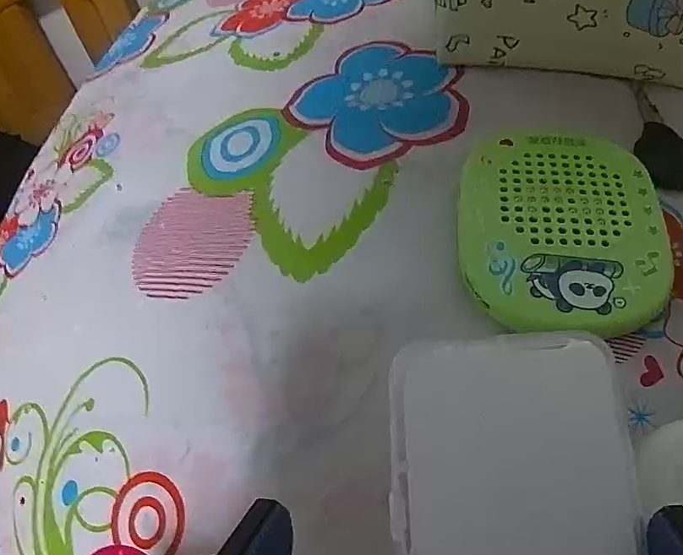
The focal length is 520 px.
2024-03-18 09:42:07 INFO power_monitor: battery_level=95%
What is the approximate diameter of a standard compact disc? A standard compact disc is approximately 12 centimetres in diameter.
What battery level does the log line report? 95%
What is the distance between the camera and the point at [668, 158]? about 178 mm
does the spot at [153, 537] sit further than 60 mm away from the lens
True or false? true
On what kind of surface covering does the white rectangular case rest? A floral-patterned cloth
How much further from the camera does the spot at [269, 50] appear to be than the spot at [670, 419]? about 154 mm
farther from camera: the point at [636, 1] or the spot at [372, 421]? the point at [636, 1]
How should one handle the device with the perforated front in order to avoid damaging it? Grip its sides gently; keep it dry.
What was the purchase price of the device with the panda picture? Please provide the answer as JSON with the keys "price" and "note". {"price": null, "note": "The price cannot be determined from the photo."}
